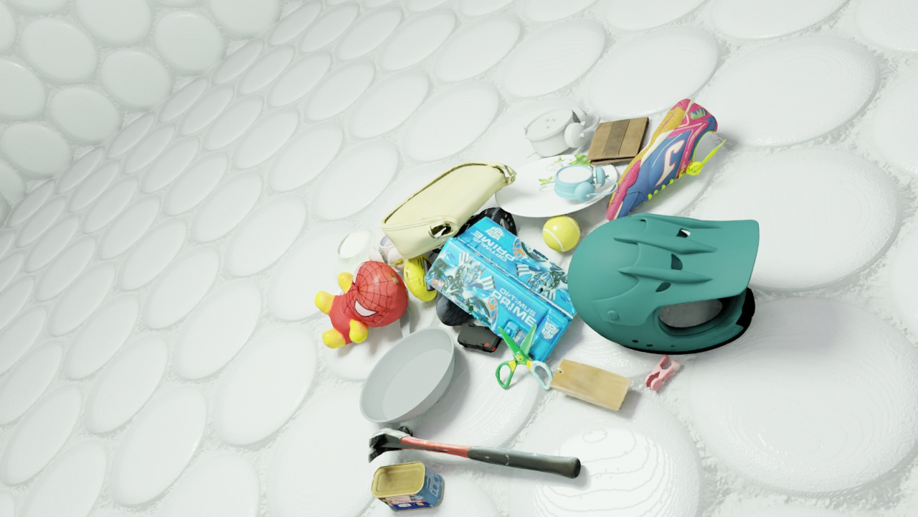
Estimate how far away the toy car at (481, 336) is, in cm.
112.9
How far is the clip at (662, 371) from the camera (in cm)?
93.3
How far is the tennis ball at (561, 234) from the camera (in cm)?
116.3
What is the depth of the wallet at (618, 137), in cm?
125.9
